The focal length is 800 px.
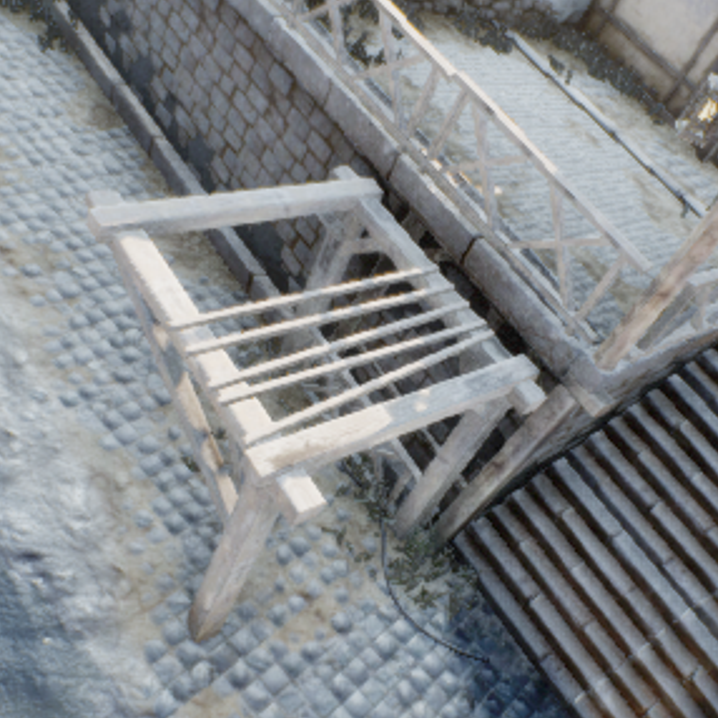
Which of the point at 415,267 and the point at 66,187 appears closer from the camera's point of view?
the point at 415,267

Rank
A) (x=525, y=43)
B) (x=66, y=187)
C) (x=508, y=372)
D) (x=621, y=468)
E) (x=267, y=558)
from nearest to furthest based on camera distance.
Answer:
(x=508, y=372) < (x=267, y=558) < (x=621, y=468) < (x=66, y=187) < (x=525, y=43)

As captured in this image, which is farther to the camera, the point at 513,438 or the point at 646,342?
the point at 513,438

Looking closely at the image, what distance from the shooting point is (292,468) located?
241 inches

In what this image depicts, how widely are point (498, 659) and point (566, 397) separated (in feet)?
10.6

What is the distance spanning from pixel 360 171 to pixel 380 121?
2.38 ft

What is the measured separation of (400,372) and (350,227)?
259 cm

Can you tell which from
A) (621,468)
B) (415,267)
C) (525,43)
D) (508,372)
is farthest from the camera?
(525,43)

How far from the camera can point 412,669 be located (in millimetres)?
8667

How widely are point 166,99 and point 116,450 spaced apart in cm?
619

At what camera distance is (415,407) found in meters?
6.93

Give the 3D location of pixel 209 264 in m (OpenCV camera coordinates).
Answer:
(-2.13, -1.35, 11.91)

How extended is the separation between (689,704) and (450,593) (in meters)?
2.89

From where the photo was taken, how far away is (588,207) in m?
7.55

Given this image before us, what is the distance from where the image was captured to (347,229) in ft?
30.0

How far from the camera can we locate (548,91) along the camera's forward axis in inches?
477

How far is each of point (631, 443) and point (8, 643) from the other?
720 cm

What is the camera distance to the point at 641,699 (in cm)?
870

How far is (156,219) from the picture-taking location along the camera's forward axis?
7428mm

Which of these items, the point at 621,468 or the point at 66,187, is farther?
the point at 66,187

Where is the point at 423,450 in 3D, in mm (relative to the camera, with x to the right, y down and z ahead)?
(826, 1144, 9865)

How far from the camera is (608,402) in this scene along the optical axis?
26.4 ft

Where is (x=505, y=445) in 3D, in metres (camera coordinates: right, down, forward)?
(1.66, 0.97, 8.83)
